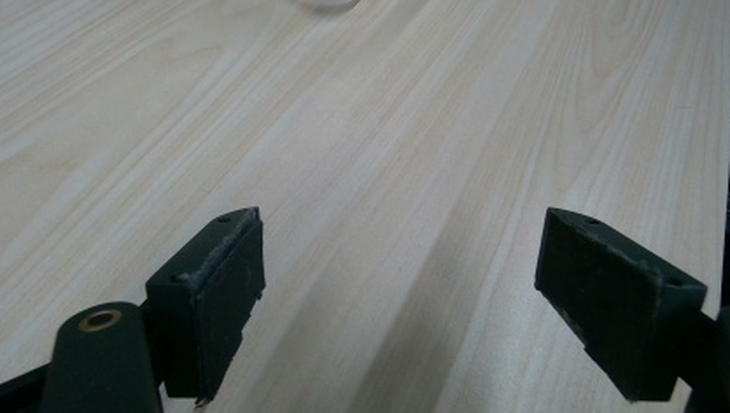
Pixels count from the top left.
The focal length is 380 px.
### Please report the distance between the lens and point (175, 235).
A. 29.2 centimetres
B. 13.4 centimetres
B

### Please report the distance between the lens and point (722, 238).
A. 5.8 centimetres
B. 25.7 centimetres
C. 9.5 centimetres
D. 15.6 centimetres
D

### Please report the distance between the lens and point (436, 35).
A. 19.8 centimetres
B. 38.1 centimetres
A

